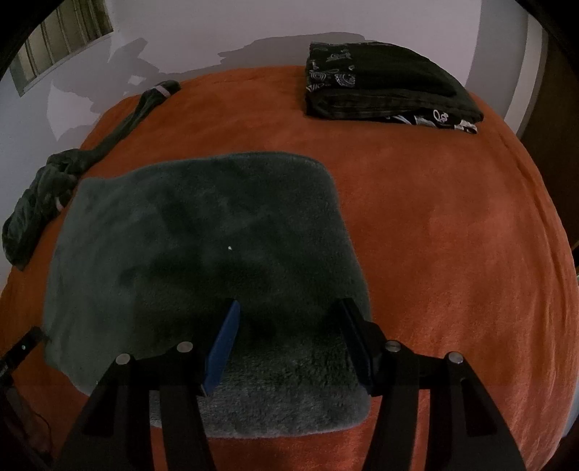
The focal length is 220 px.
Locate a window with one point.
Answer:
[62, 40]

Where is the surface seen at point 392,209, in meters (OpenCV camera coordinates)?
(0.111, -0.036, 0.224)

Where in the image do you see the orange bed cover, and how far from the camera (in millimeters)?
[434, 217], 216 millimeters

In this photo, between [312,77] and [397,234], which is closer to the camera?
[397,234]

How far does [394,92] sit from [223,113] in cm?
31.1

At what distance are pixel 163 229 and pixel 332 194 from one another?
0.13m

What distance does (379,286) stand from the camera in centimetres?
19.1

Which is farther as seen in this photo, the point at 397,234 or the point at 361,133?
the point at 361,133

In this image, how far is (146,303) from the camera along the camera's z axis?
4.89 inches

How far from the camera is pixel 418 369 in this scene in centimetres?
6.1

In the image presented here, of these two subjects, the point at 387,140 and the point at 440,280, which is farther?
the point at 387,140

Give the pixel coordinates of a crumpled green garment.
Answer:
(43,188)

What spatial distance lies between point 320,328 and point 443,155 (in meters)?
0.32

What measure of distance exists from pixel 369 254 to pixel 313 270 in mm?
96

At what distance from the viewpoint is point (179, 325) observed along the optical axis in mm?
119

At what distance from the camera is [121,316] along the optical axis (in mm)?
120

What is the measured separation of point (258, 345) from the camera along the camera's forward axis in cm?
11.4

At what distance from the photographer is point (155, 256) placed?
138 mm

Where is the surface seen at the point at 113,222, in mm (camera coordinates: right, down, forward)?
(-157, -19, 152)

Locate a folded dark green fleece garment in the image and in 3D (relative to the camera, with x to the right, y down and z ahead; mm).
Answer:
[203,254], at (-57, 7, 137)

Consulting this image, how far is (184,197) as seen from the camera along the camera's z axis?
0.16 metres
